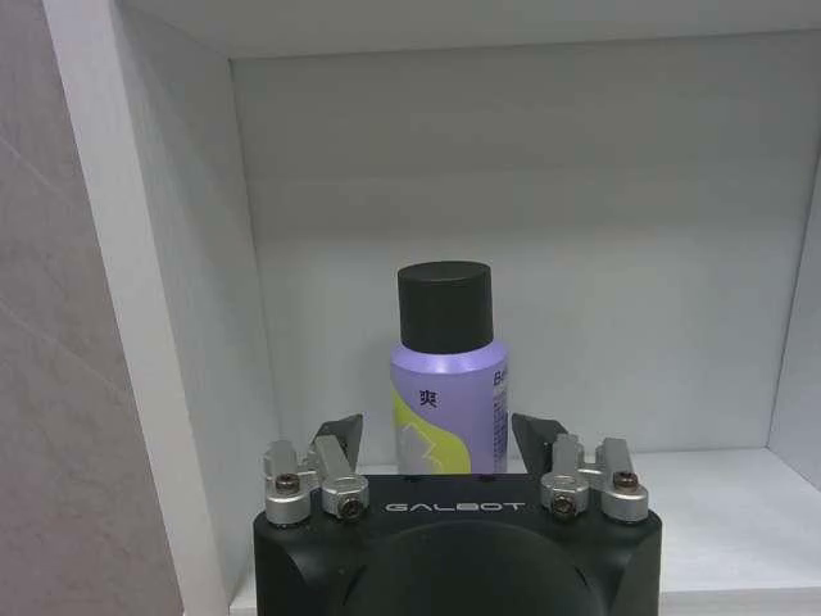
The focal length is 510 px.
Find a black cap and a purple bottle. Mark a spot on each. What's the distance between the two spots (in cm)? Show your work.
Black cap: pixel (445, 304), depth: about 17.0 cm
Purple bottle: pixel (449, 365), depth: about 17.3 cm
Gap in the image plane: about 2.1 cm
Depth gap = 17.3 - 17.0 = 0.3 cm
Total distance = sqrt(gap in the image plane^2 + depth gap^2) = sqrt(2.1^2 + 0.3^2) = 2.1 cm
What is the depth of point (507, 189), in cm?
23.1
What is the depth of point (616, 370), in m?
0.257
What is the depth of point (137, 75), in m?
0.137
